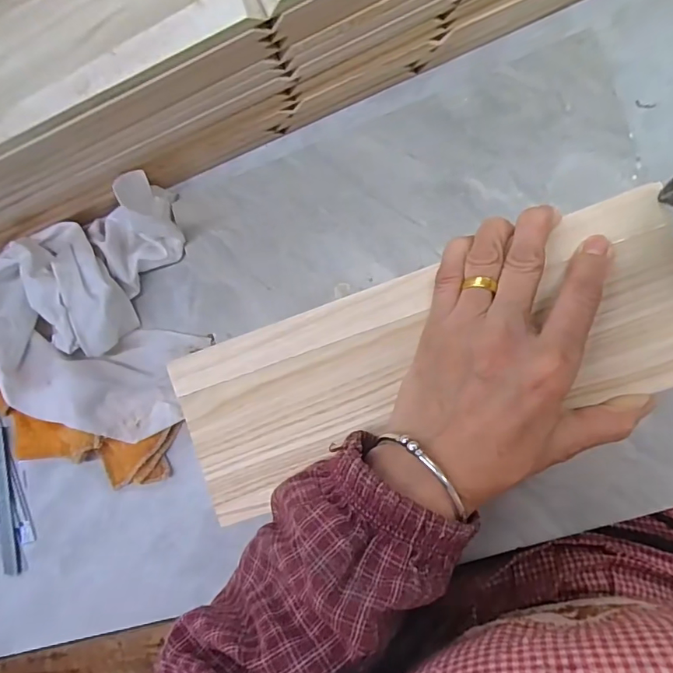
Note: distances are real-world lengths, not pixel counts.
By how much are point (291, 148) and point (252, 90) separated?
5.8 cm

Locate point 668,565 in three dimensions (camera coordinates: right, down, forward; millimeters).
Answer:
(207, 143, 294)

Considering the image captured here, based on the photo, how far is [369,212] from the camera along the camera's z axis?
1.081ft

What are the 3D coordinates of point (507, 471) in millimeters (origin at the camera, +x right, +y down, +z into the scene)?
(77, 61, 214)

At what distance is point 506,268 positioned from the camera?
232 millimetres

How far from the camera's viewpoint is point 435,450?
0.219m

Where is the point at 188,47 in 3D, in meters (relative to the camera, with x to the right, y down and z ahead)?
(-0.071, -0.139, 0.240)

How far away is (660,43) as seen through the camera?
31.2cm

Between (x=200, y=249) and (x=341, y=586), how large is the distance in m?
0.249

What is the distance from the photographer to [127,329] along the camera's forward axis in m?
0.351

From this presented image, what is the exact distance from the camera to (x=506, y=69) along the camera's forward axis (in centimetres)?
31.8

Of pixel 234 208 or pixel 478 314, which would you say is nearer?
pixel 478 314

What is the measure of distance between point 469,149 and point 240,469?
249 millimetres

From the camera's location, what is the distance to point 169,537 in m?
0.354

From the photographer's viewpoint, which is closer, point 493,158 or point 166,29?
point 166,29

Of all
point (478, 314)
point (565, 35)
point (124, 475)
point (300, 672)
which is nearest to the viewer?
point (300, 672)

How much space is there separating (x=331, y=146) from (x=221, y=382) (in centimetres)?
17.7

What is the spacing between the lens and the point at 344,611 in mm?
183

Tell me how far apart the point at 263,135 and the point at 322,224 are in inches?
2.91

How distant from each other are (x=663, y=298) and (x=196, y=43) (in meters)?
0.261

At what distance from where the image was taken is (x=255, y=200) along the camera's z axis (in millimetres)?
343

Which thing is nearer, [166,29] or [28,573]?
[166,29]

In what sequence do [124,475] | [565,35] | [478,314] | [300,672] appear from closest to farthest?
[300,672] < [478,314] < [565,35] < [124,475]
